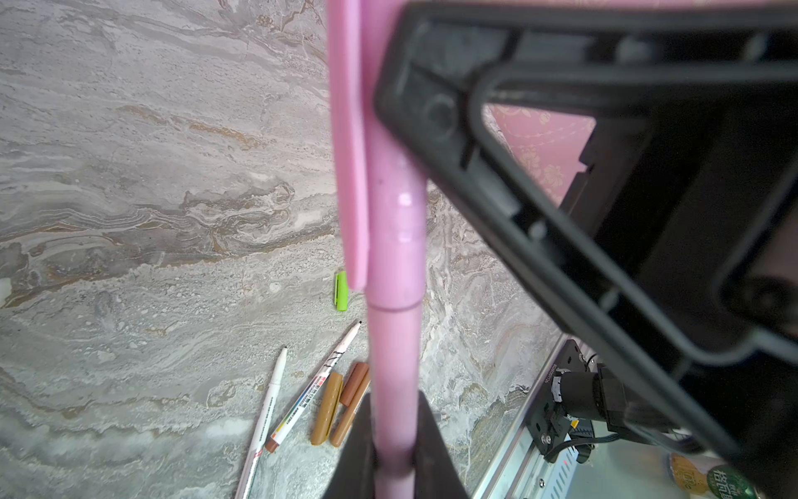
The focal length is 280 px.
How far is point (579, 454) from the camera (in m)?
0.449
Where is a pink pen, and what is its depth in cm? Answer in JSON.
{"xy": [380, 181], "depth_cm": 5.0}
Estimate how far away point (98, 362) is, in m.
0.203
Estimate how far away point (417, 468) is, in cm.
6.6
